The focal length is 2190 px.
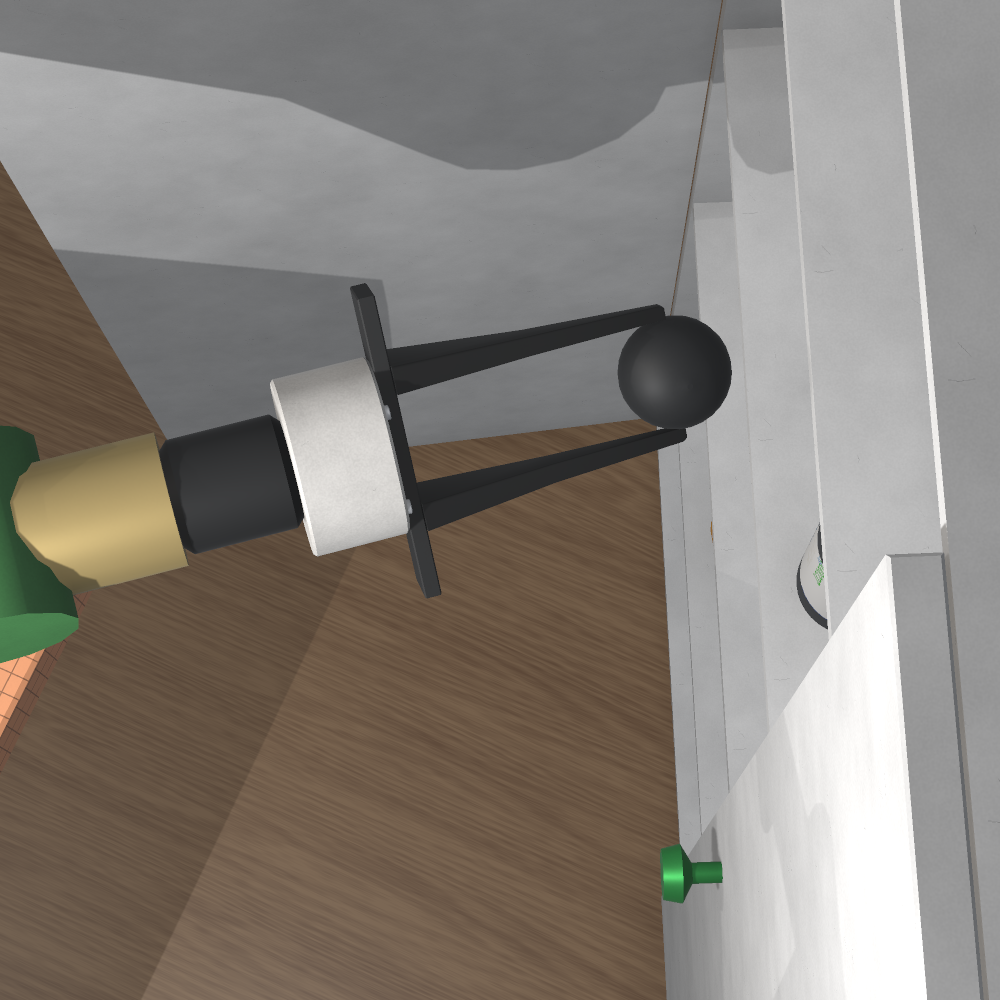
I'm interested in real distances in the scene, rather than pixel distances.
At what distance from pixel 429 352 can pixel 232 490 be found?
0.082 meters

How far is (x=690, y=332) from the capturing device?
75.1cm

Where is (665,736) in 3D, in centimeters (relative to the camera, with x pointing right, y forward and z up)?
(11.9, 157.6, -17.0)

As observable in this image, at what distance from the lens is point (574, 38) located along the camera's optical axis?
101.8cm

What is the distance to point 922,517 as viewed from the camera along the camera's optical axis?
2.434 feet

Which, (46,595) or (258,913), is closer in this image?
(46,595)

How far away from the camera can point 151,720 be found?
5.206 feet

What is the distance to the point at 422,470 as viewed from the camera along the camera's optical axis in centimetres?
163.0

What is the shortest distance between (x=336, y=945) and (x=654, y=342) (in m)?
0.890

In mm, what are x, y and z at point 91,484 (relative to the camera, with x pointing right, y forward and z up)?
(-134, 721, 5)

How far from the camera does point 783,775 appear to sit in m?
0.758

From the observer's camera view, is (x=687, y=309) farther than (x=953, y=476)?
Yes

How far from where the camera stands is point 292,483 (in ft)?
2.400

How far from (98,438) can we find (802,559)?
0.830m

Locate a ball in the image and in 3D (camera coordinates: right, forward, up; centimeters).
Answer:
[674, 372], at (5.9, 74.6, 4.3)

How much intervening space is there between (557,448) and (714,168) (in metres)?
0.483

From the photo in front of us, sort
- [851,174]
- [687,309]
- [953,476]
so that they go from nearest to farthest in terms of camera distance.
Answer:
[953,476], [851,174], [687,309]

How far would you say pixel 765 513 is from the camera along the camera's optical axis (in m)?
0.960
